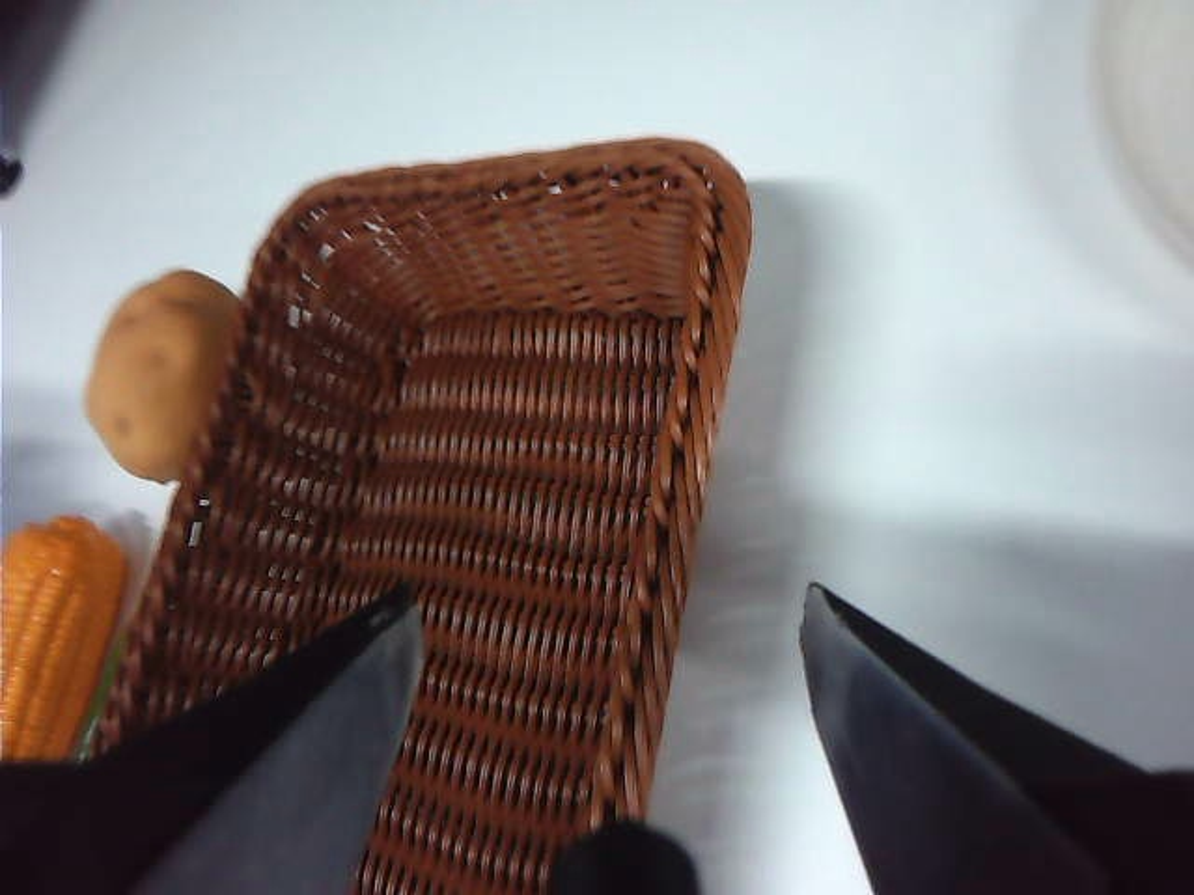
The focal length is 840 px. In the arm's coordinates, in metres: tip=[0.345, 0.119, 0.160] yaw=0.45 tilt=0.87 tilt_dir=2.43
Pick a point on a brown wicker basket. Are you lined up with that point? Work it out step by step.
Brown wicker basket: at (467, 411)
Going straight down, the gripper lands at: (805, 701)
Error right in the image ≈ -0.116 m
Error up in the image ≈ 0.108 m
Image right, in the arm's axes = (cos(yaw), sin(yaw)) = (cos(0.45), sin(0.45)) = (0.900, 0.435)
Image up, in the arm's axes = (-sin(yaw), cos(yaw)) = (-0.435, 0.900)
Move = error right × image right + error up × image up = -0.116 × (0.900, 0.435) + 0.108 × (-0.435, 0.900) = (-0.151, 0.047) m
Goal = tip + move = (0.345, 0.119) + (-0.151, 0.047) = (0.194, 0.166) m
Distance to move = √((-0.151)² + 0.047²) = 0.158 m
Lined up (within 0.02 m)? 0.158 ≥ 0.02, so no
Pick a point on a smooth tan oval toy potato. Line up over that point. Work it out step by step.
Smooth tan oval toy potato: at (163, 345)
Going straight down, the gripper lands at: (805, 701)
Error right in the image ≈ -0.243 m
Error up in the image ≈ 0.145 m
Image right, in the arm's axes = (cos(yaw), sin(yaw)) = (cos(0.45), sin(0.45)) = (0.900, 0.435)
Image up, in the arm's axes = (-sin(yaw), cos(yaw)) = (-0.435, 0.900)
Move = error right × image right + error up × image up = -0.243 × (0.900, 0.435) + 0.145 × (-0.435, 0.900) = (-0.282, 0.025) m
Goal = tip + move = (0.345, 0.119) + (-0.282, 0.025) = (0.063, 0.144) m
Distance to move = √((-0.282)² + 0.025²) = 0.283 m
Lined up to begin with (within 0.02 m)? 0.283 ≥ 0.02, so no
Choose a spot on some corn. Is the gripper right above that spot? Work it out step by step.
Corn: at (64, 567)
Going straight down, the gripper lands at: (805, 701)
Error right in the image ≈ -0.295 m
Error up in the image ≈ 0.060 m
Image right, in the arm's axes = (cos(yaw), sin(yaw)) = (cos(0.45), sin(0.45)) = (0.900, 0.435)
Image up, in the arm's axes = (-sin(yaw), cos(yaw)) = (-0.435, 0.900)
Move = error right × image right + error up × image up = -0.295 × (0.900, 0.435) + 0.060 × (-0.435, 0.900) = (-0.292, -0.074) m
Goal = tip + move = (0.345, 0.119) + (-0.292, -0.074) = (0.053, 0.045) m
Distance to move = √((-0.292)² + (-0.074)²) = 0.301 m
Lined up (within 0.02 m)? 0.301 ≥ 0.02, so no
